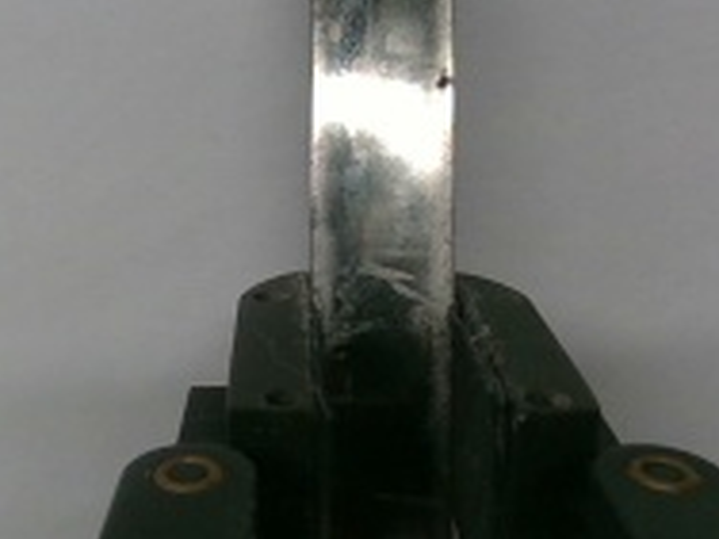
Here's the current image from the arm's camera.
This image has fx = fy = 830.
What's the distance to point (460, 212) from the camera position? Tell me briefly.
Roughly 11.5 cm.
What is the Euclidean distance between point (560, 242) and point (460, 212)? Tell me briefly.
roughly 1.4 cm
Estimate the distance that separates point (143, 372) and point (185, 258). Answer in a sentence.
It's about 1.7 cm.
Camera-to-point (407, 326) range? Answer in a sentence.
The camera is 8.6 cm from point (407, 326).
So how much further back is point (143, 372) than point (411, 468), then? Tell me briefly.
Just about 2.9 cm.
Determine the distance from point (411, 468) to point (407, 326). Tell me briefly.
Approximately 1.5 cm.
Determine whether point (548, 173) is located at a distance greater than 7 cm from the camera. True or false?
True
